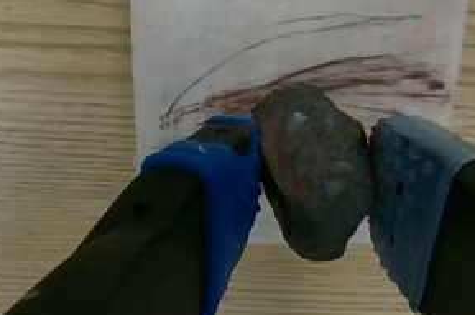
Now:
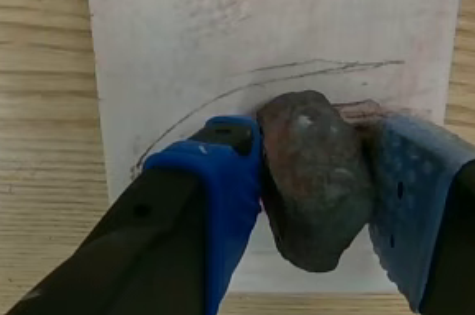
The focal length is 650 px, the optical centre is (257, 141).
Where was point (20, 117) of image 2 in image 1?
[50, 71]
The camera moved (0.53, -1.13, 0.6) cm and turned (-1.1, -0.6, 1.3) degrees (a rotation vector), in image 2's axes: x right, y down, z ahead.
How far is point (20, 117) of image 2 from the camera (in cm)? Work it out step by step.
Same point in image 1: (50, 71)
Lens distortion: small
Corrected for the turn = (50, 71) rotated by (1.1, 0.6, -1.3) degrees = (55, 63)
Parallax in y = 63 - 117 = -54 px
Pixels from centre = 63 - 141 = -78 px
Depth = (focal length × move down - pixels from centre × move ahead) / parallax = (650 × (-1.13) - (-78) × 0.6) / (-54) = (-734.5 - (-46.8)) / (-54) = -687.7 / (-54) = 12.7 cm
